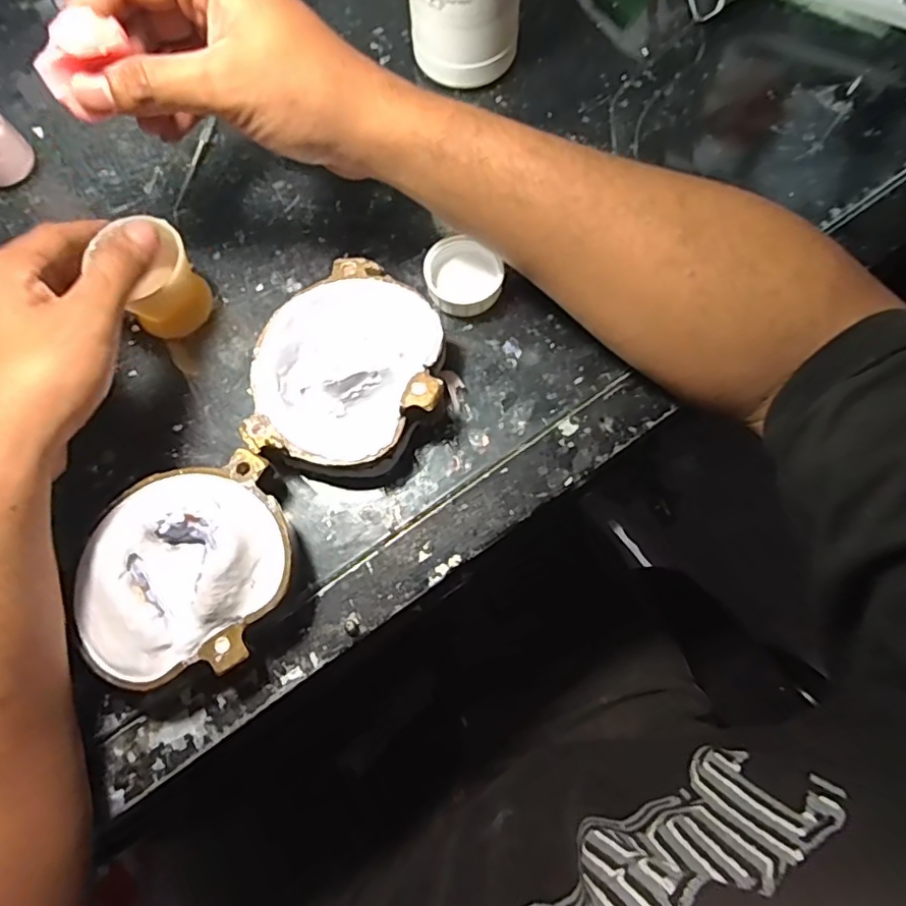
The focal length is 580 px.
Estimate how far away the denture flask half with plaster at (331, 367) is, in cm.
31.5
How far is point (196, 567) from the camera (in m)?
0.265
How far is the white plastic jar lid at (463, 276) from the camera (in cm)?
33.9
